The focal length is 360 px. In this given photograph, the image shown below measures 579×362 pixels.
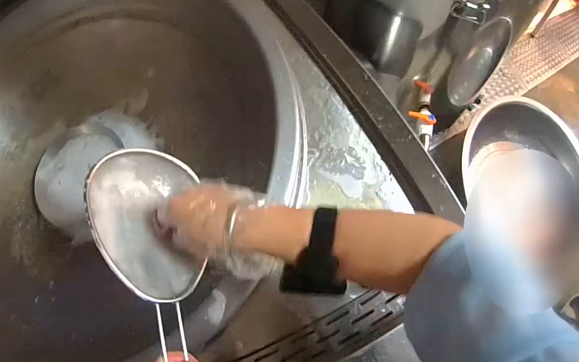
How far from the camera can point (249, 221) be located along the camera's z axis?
1.074 feet

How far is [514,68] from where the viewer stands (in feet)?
4.86

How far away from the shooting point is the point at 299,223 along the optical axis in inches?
12.69

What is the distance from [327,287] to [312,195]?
0.21 m

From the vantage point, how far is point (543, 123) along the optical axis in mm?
1152

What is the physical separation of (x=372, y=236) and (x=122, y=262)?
0.26 m

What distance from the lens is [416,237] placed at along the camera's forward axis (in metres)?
0.30

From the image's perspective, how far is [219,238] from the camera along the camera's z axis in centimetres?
33.9

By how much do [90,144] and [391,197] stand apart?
63.7 centimetres

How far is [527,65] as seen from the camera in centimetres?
149.7

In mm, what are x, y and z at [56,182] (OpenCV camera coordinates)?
(-521, 5, 693)

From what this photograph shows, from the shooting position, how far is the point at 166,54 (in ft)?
2.39

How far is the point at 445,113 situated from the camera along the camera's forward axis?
1.22 meters

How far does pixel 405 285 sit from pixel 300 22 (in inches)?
20.28

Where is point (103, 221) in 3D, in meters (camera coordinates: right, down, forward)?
(-0.201, 0.045, 0.356)

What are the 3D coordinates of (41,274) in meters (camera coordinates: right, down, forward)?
(-0.520, 0.207, 0.617)
